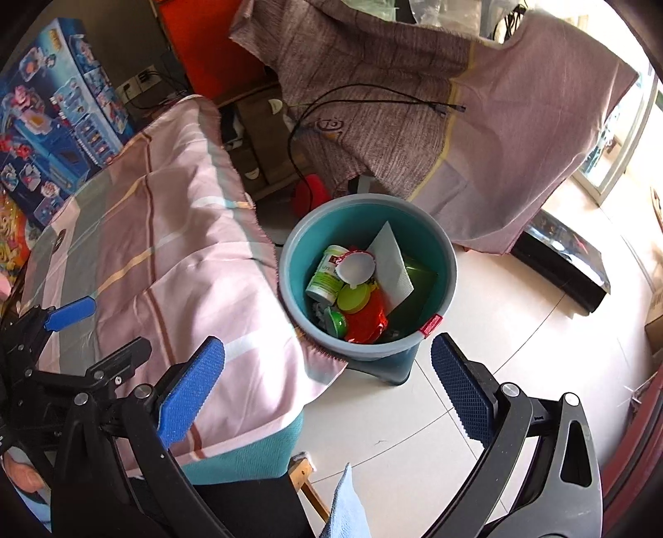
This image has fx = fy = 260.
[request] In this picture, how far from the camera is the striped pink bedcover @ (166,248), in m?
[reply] 0.301 m
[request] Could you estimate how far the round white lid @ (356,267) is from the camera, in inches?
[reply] 15.5 in
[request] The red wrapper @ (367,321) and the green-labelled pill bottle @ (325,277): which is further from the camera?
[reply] the green-labelled pill bottle
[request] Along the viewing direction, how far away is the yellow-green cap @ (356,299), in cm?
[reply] 37.8 cm
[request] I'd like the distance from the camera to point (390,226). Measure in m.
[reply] 0.399 m
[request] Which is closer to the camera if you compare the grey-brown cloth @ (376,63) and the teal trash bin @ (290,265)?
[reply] the teal trash bin
